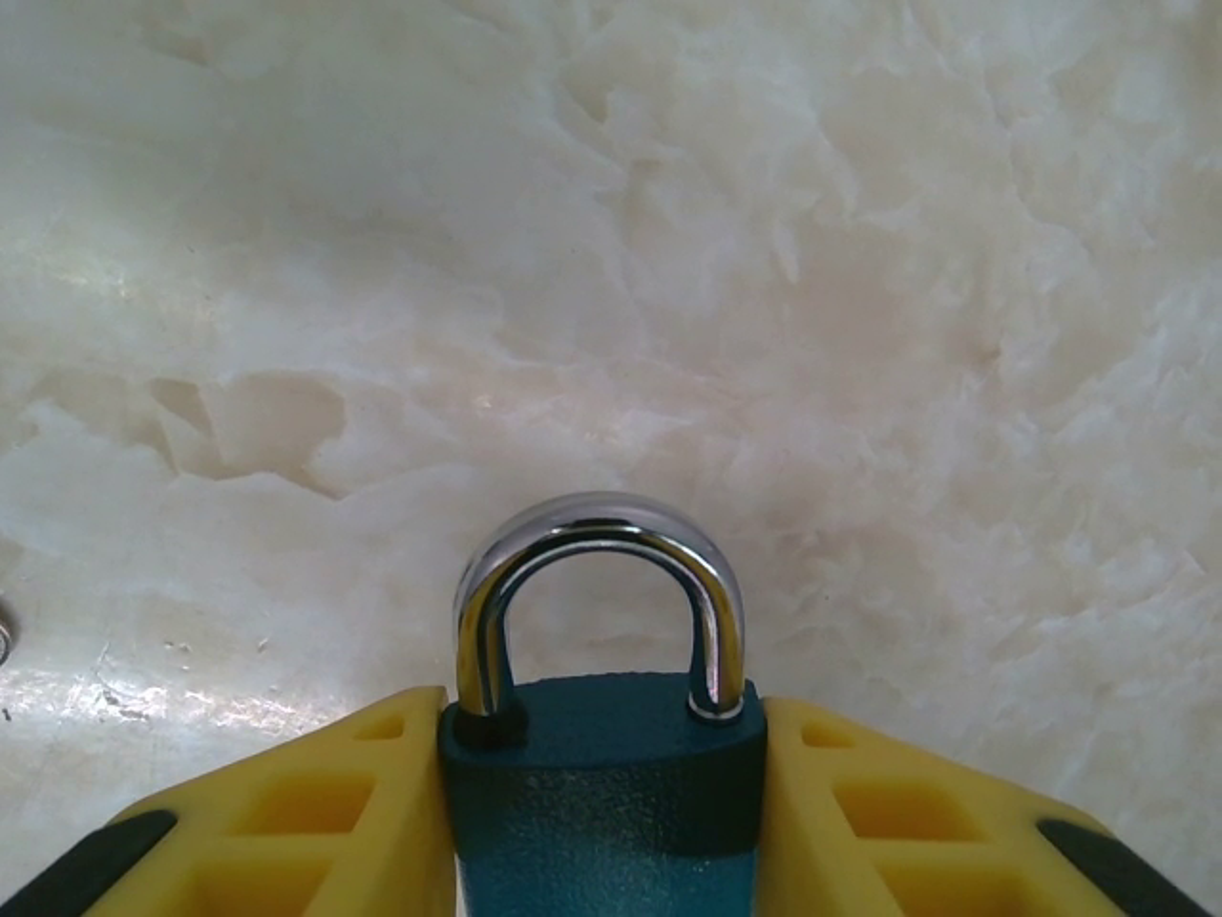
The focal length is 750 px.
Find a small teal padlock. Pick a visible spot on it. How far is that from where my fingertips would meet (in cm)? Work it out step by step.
Where the fingertips would meet: at (604, 739), depth ≈ 9.4 cm
Small teal padlock: at (604, 793), depth ≈ 8.2 cm
Forward = object depth - fingertip depth = 8.2 - 9.4 = -1.2 cm
Right of the fingertips ≈ 0.0 cm
Down from the fingertips ≈ 0.2 cm
Straight-line distance = sqrt(forward^2 + right^2 + down^2) = sqrt((-1.2)^2 + 0.0^2 + 0.2^2) = 1.2 cm
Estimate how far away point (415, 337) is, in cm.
17.7
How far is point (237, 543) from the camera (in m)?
0.172
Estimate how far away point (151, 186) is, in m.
0.151
